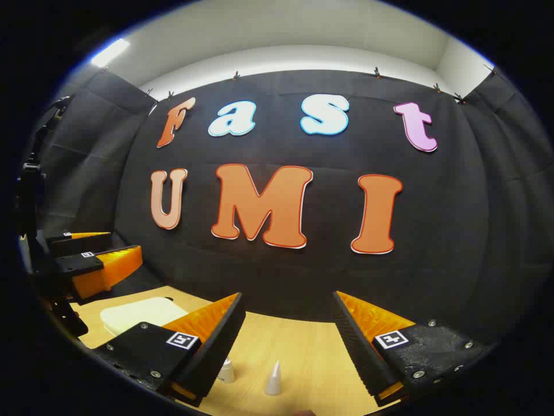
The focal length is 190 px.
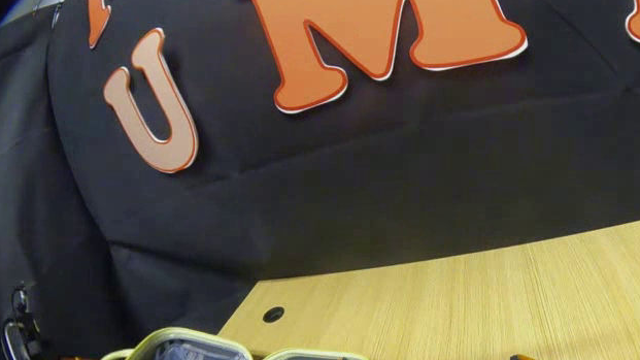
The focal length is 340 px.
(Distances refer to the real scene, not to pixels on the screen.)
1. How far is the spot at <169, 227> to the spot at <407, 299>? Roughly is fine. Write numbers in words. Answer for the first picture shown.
forty-one inches
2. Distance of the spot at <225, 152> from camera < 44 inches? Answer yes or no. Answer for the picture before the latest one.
yes
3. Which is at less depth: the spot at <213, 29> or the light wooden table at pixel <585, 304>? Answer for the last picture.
the light wooden table at pixel <585, 304>
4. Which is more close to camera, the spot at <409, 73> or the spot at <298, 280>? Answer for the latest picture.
the spot at <409, 73>
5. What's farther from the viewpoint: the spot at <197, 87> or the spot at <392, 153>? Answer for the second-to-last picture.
the spot at <197, 87>
